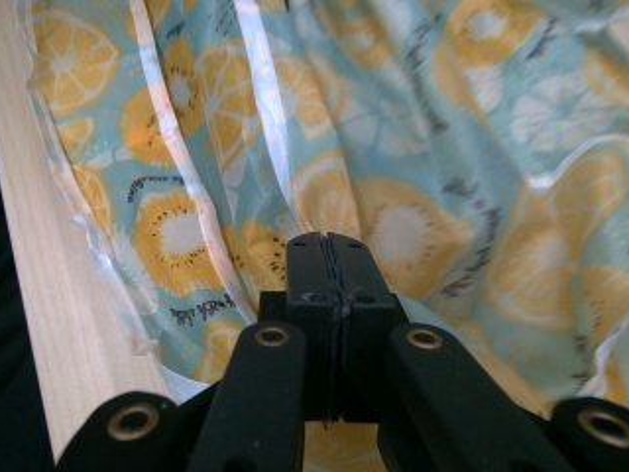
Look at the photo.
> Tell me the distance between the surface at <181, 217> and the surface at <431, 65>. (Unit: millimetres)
146 millimetres.
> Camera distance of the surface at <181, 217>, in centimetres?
16.2 centimetres.
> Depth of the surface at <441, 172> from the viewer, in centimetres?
19.6 centimetres.
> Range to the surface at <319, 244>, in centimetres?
9.7 centimetres.
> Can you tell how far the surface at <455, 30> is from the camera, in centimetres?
23.0 centimetres.
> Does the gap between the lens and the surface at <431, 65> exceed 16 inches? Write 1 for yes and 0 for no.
0
